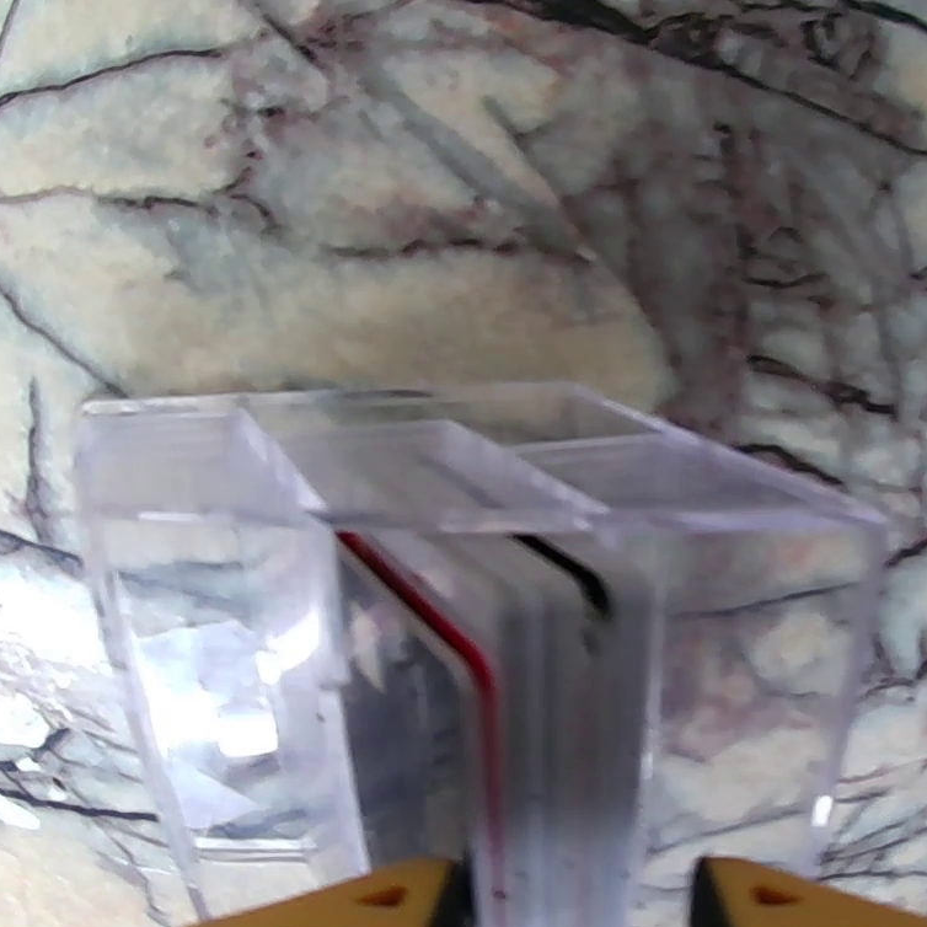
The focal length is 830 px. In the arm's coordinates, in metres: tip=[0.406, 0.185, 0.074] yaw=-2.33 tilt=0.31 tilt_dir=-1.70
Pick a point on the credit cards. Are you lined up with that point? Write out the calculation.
Credit cards: at (552, 670)
Spot straight below the gripper: (604, 828)
Gap right in the picture ≈ -0.006 m
Gap up in the picture ≈ 0.025 m
Picture right, in the arm's axes = (cos(yaw), sin(yaw)) = (cos(-2.33), sin(-2.33)) = (-0.688, -0.725)
Picture up, in the arm's axes = (-sin(yaw), cos(yaw)) = (0.725, -0.688)
Move = gap right × picture right + gap up × picture up = -0.006 × (-0.688, -0.725) + 0.025 × (0.725, -0.688) = (0.022, -0.013) m
Target = tip + move = (0.406, 0.185) + (0.022, -0.013) = (0.428, 0.172) m
Distance to move = √(0.022² + (-0.013)²) = 0.026 m
Lined up (within 0.02 m)? 0.026 ≥ 0.02, so no
